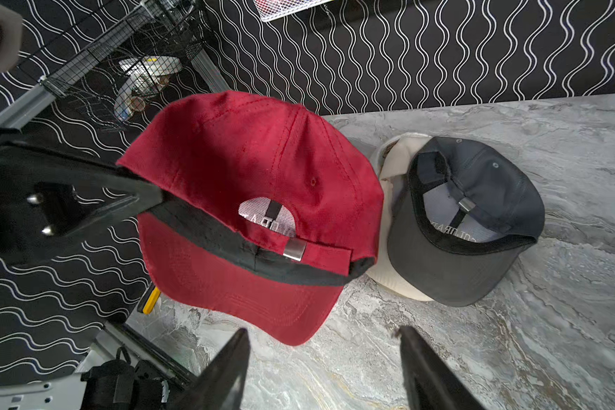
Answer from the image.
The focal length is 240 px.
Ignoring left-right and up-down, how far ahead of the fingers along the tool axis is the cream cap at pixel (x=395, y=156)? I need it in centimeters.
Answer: 34.8 centimeters
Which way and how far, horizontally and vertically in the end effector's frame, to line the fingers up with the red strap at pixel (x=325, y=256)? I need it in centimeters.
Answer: Left by 0.3 centimeters, down by 4.6 centimeters
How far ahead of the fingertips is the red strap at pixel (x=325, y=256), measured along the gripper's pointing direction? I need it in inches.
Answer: 4.4 inches
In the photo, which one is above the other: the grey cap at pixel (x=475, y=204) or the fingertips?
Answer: The grey cap at pixel (x=475, y=204)
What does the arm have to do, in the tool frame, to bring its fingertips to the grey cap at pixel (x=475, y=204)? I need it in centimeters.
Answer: Right by 24.2 centimeters, down by 8.3 centimeters, forward by 28.7 centimeters
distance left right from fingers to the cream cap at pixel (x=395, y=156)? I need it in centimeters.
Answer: Right by 11.7 centimeters
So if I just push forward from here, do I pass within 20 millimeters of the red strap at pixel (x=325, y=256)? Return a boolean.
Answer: False
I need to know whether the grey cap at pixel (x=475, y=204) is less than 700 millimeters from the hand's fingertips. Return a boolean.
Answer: True
